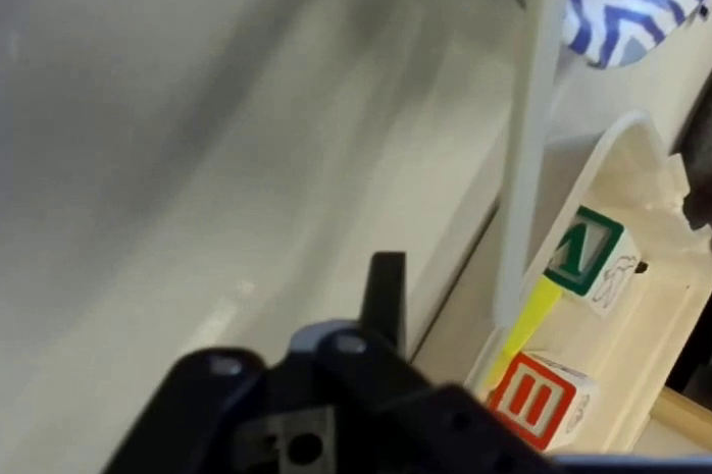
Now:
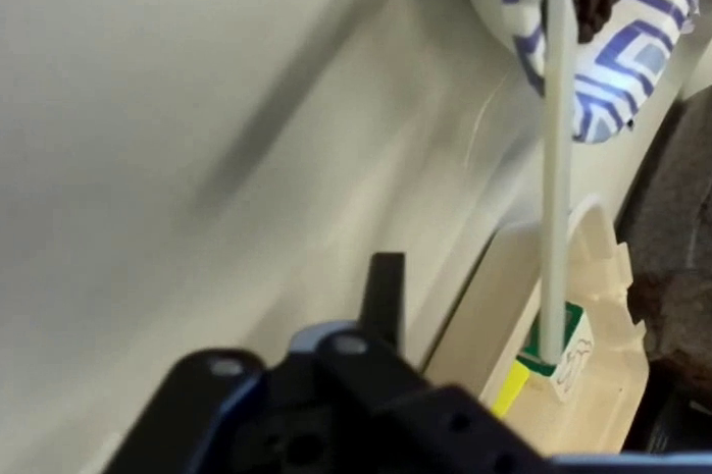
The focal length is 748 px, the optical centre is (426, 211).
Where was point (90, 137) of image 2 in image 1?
[32, 119]
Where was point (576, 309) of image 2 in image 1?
[616, 226]
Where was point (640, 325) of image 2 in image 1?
[703, 229]
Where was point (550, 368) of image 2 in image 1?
[585, 287]
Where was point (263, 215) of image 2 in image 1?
[245, 167]
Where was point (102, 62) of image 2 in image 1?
[31, 45]
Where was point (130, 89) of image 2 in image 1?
[68, 66]
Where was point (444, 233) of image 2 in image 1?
[466, 156]
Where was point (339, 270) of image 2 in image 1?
[341, 207]
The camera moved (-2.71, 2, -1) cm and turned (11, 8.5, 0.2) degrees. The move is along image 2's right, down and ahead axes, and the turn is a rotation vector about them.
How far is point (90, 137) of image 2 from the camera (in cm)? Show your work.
Match in image 1: (32, 119)
Lens distortion: small
Corrected for the turn = (32, 119) rotated by (-11, -8.5, -0.2) degrees = (-121, 263)
Disparity in x = -121 - 90 = -211 px
Pixels from centre = -121 - 426 = -547 px
Depth = (focal length * move right - pixels from centre * move ahead) / disparity = (748 * (-2.71) - (-547) * (-1)) / (-211) = (-2027.08 - 547) / (-211) = -2574.08 / (-211) = 12.2 cm
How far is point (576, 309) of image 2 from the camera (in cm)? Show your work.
Match in image 1: (616, 226)
Lens distortion: small
Corrected for the turn = (616, 226) rotated by (-11, -8.5, -0.2) degrees = (504, 369)
Disparity in x = 504 - 576 = -72 px
Pixels from centre = 504 - 426 = 78 px
Depth = (focal length * move right - pixels from centre * move ahead) / disparity = (748 * (-2.71) - 78 * (-1)) / (-72) = (-2027.08 - (-78)) / (-72) = -1949.08 / (-72) = 27.1 cm
